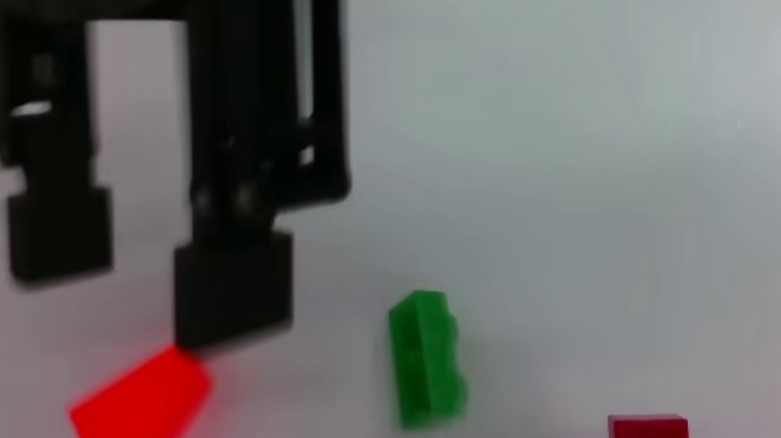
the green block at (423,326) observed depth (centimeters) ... 22.4
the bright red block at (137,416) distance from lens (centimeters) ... 21.9
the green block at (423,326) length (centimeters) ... 3.2
